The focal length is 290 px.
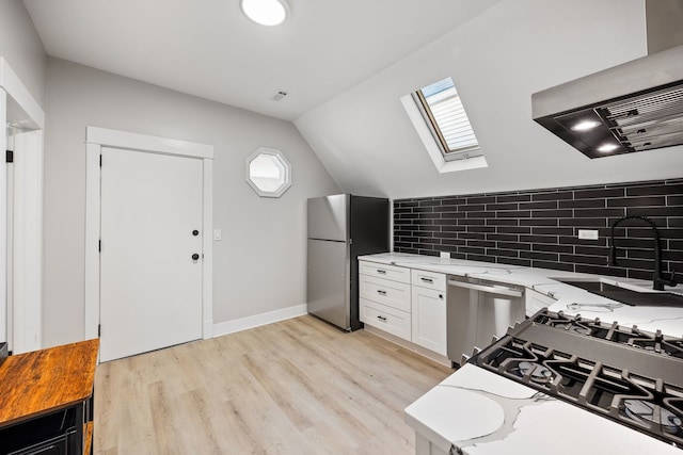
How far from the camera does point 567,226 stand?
2.41 meters

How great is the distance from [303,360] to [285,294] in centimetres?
120

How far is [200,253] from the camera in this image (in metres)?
3.08

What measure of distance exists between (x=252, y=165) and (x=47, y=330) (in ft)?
7.68

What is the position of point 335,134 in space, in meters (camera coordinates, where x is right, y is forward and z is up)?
(-0.07, 3.51, 1.11)

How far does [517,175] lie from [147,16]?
9.99 ft

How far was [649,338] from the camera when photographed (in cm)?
97

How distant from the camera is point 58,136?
239 cm

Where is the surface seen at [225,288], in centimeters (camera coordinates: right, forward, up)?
(-128, 324, -67)

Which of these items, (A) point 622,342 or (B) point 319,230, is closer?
(A) point 622,342

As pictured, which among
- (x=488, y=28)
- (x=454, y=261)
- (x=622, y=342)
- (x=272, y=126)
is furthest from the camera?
(x=272, y=126)

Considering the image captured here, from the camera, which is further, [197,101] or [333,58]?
[197,101]

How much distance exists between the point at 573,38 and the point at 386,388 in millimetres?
2577

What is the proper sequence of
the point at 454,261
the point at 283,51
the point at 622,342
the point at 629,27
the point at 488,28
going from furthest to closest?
the point at 454,261 > the point at 283,51 > the point at 488,28 > the point at 629,27 > the point at 622,342

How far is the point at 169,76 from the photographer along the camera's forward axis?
104 inches

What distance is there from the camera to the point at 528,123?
2176 millimetres

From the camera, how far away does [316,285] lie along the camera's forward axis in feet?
12.3

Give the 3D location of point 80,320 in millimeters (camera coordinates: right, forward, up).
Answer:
(-2208, 2475, -786)

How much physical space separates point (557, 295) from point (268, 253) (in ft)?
9.39

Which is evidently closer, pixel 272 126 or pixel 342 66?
pixel 342 66

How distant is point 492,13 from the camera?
1775 millimetres

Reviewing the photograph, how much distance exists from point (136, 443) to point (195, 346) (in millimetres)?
1277

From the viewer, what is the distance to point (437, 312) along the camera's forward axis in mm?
2572
